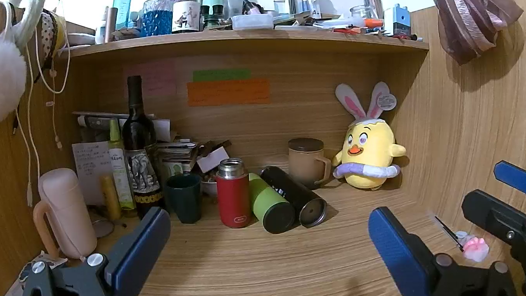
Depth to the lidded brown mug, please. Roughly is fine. 57 centimetres
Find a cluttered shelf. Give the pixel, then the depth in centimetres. x=254, y=40, 38 centimetres
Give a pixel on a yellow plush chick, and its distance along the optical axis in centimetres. x=369, y=158, 53 centimetres
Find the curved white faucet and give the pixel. can't see any curved white faucet
